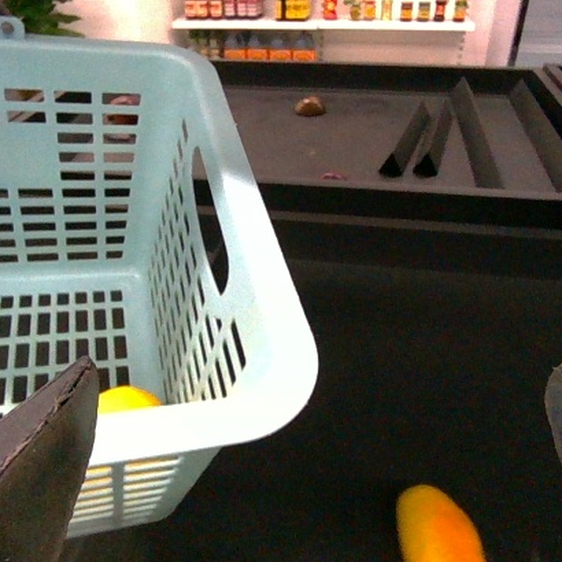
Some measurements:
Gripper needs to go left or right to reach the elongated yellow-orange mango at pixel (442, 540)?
Right.

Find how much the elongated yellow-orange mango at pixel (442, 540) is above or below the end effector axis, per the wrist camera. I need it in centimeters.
Down by 29.9 cm.

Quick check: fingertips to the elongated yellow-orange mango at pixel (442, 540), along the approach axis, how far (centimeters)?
15.9 cm.

